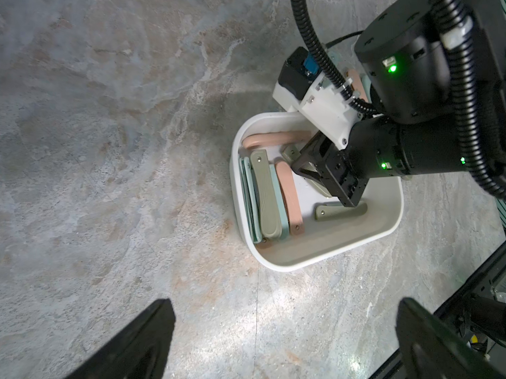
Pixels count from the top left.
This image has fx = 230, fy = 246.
1. How much do the fingers need to go left or right to get in line with the white rounded plastic storage box at (x=328, y=238)? [centimeters] No need to be exact. Leave out the unit. Positive means right.
6
2. Estimate how much forward motion is left before the fingertips draw level with the white rounded plastic storage box at (x=328, y=238). [centimeters] No need to be exact. Leave out the unit.
18
